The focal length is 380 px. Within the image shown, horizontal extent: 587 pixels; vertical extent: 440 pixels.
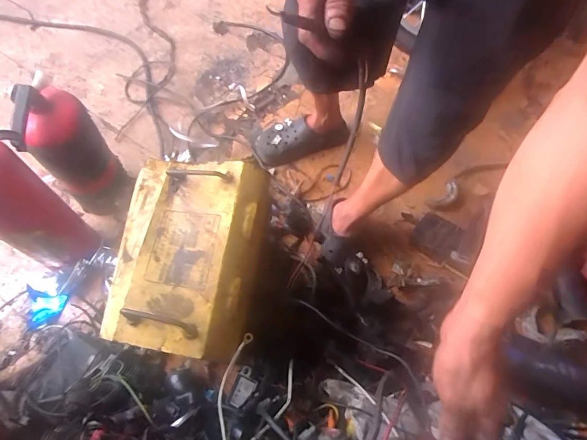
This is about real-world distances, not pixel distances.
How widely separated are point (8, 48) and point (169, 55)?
45.8 cm

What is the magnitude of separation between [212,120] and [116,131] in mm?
285

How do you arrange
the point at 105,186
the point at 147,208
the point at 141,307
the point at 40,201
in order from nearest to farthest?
the point at 141,307 < the point at 147,208 < the point at 40,201 < the point at 105,186

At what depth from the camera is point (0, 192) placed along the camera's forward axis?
1.873 feet

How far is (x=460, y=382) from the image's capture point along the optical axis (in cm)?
34.6

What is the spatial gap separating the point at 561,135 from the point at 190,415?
694mm

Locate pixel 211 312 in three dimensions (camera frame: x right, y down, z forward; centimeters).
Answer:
(-10.8, 12.1, 48.5)

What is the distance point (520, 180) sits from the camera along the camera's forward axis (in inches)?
11.87

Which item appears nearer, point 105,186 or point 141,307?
point 141,307

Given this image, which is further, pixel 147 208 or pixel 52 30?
pixel 52 30

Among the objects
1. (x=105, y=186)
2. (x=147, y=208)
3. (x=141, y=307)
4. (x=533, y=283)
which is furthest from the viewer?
(x=105, y=186)

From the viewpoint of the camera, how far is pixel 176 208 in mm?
548

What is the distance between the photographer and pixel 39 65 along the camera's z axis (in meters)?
1.032

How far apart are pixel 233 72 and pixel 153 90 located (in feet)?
0.815

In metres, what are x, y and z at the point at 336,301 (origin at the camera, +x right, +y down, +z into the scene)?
(0.094, 0.180, 0.846)

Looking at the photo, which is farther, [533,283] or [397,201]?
[397,201]

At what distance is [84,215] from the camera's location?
89.9 cm

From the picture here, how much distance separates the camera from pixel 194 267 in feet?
1.665

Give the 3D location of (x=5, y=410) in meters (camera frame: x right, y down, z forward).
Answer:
(-0.566, 0.374, 0.694)

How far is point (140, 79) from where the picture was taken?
106.9 centimetres

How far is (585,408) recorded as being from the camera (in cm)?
77.7

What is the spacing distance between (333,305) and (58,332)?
1.948ft

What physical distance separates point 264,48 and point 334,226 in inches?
25.06
